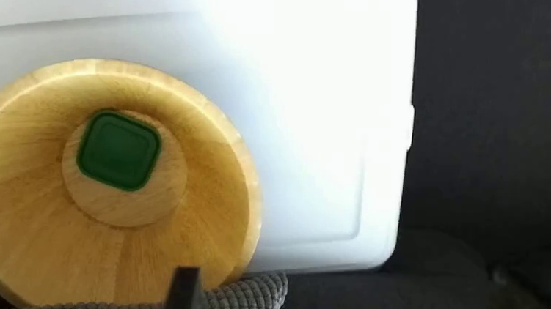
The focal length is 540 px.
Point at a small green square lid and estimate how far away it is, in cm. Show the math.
Position in the image: (120, 149)
Opposite edges: (82, 136), (154, 166)
Span in the image = √((154 - 82)² + (166 - 136)²) = 78 px
Real span ≈ 9.2 cm
Depth = focal length × real span / span in the image = 540 × 9.2 / 78 = 63.7 cm
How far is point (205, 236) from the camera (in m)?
0.65
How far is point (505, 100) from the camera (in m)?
0.82
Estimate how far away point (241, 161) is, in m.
0.55
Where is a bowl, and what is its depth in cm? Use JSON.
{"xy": [18, 191], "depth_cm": 60.8}
